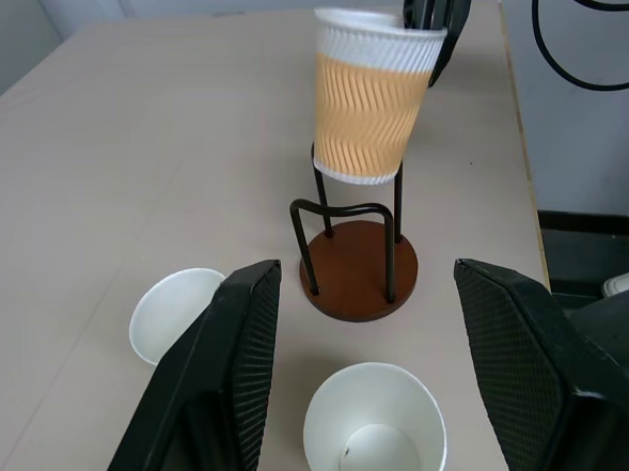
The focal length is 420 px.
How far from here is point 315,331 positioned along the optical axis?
0.346m

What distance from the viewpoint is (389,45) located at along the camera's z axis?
0.218 meters

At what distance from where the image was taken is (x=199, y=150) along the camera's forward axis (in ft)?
1.702

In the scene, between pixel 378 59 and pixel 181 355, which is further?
pixel 378 59

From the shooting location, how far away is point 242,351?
6.7 centimetres

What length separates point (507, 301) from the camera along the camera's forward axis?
7.3cm

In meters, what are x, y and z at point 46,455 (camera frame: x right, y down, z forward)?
(-0.199, 0.164, 0.310)

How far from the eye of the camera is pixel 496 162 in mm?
434

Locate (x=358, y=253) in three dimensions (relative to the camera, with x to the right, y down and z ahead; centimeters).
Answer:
(3.9, 1.6, 37.7)

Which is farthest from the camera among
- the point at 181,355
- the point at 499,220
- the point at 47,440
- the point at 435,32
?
the point at 499,220

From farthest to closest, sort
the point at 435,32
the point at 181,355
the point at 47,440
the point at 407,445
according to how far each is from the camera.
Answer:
the point at 47,440 > the point at 407,445 > the point at 435,32 > the point at 181,355

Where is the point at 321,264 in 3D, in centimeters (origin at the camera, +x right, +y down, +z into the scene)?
(0.7, 2.6, 37.7)

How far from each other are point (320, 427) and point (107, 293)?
0.860 feet

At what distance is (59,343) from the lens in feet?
1.216

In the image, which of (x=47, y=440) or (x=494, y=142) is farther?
(x=494, y=142)

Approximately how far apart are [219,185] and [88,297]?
0.572 ft

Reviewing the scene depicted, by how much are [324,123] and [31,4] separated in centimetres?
97.7

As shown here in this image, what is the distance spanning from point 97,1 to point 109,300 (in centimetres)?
83.8

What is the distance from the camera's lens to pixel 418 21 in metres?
0.246

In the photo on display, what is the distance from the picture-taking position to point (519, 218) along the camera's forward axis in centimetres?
38.6

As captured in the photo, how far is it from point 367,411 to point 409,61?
21.0cm

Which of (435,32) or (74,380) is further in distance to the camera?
(74,380)

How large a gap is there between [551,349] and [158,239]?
42.0 cm
